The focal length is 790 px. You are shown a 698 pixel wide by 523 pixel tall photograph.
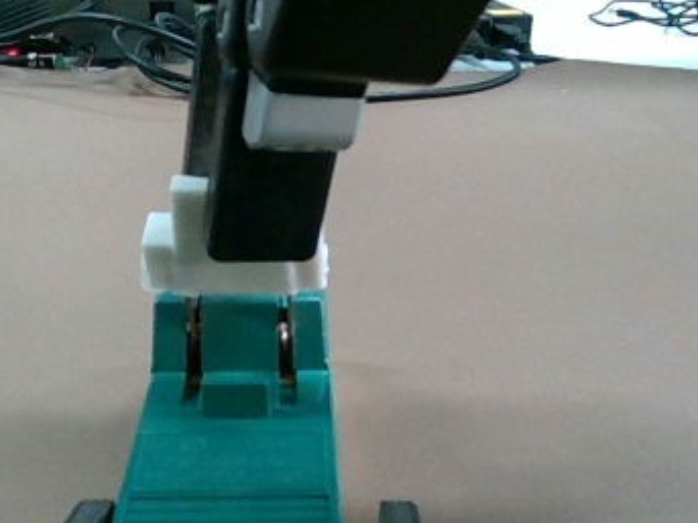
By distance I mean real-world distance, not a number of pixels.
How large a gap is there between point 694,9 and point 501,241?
69.4 cm

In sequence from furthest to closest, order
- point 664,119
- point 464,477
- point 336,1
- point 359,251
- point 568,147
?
point 664,119 → point 568,147 → point 359,251 → point 464,477 → point 336,1

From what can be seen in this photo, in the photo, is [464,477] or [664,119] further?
[664,119]

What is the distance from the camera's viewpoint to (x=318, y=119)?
147mm

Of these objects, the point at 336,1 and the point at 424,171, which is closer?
the point at 336,1

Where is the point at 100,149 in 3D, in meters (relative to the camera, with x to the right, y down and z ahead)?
(-0.140, -0.063, 0.439)

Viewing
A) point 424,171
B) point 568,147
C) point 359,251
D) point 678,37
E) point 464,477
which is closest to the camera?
point 464,477

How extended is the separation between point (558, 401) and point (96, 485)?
131mm

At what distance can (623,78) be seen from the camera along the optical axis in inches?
23.46

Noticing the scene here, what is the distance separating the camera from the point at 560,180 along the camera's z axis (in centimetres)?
40.1

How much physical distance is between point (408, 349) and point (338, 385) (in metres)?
0.030

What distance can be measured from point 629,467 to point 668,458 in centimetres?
1.2

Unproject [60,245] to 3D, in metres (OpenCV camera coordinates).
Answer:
(-0.121, -0.007, 0.324)

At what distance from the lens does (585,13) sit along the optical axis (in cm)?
90.5

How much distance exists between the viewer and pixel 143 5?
63.6 centimetres

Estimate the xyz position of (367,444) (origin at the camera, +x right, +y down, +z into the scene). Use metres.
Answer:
(0.005, 0.050, 0.212)

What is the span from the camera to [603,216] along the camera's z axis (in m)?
0.358

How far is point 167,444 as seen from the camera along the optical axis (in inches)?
6.42

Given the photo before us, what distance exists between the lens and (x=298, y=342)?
18.6 centimetres

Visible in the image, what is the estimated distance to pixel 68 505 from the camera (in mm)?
189

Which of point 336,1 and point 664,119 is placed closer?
point 336,1

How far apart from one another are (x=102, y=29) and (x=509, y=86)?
0.322 metres

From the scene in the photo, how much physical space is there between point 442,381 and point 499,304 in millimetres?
56
